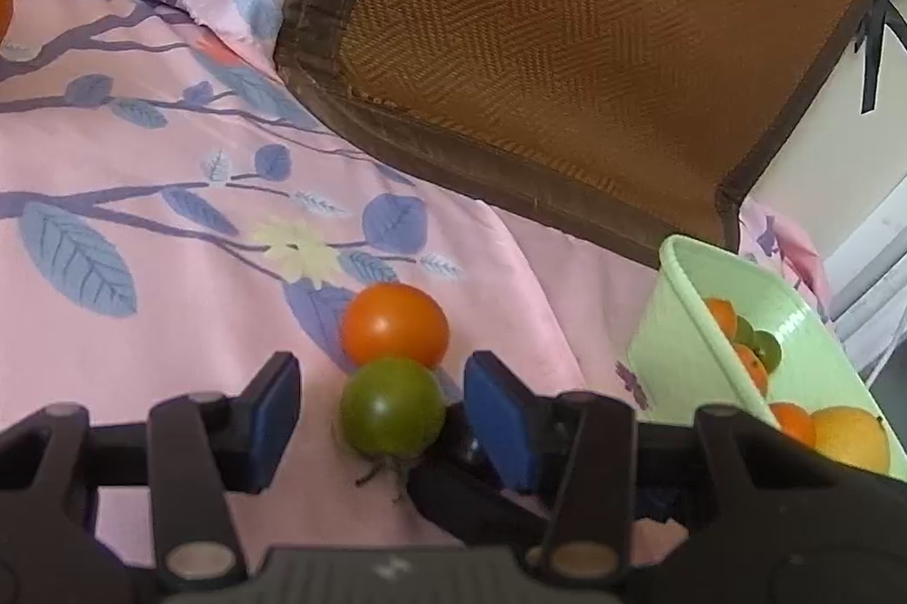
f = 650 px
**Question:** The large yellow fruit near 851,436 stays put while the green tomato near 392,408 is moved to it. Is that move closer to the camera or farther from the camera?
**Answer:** farther

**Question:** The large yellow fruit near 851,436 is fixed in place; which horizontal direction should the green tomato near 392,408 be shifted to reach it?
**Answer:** right

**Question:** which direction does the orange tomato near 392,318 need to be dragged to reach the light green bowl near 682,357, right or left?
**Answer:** right

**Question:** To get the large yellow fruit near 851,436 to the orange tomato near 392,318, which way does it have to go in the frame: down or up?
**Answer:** up

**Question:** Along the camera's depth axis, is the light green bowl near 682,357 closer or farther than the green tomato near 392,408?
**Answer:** farther

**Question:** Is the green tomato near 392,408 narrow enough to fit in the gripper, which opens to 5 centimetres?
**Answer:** yep

